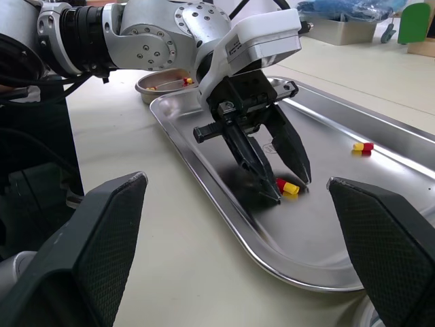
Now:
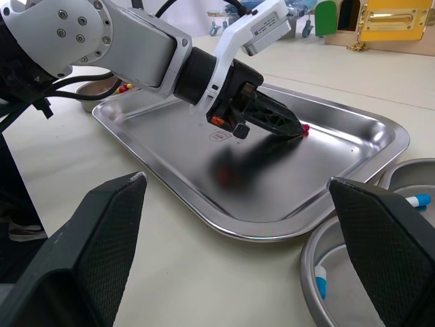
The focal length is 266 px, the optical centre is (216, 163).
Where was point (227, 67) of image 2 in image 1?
moved
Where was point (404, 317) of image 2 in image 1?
on the gripper
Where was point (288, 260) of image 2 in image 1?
[328, 309]
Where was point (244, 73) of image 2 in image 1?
moved
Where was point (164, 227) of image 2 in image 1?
[199, 240]
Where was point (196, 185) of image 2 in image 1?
[239, 198]
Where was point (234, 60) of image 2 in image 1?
moved
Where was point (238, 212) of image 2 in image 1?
[280, 239]
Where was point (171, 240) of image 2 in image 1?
[204, 255]
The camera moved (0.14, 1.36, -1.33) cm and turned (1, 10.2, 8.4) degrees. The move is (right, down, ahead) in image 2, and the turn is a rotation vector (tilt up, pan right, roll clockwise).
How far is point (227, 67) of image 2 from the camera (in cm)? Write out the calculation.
In image 1: it moved, so can't triangulate
Depth ≈ 22.0 cm
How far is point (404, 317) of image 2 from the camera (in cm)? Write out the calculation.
In image 1: it moves with the camera, so can't triangulate
Depth ≈ 6.4 cm
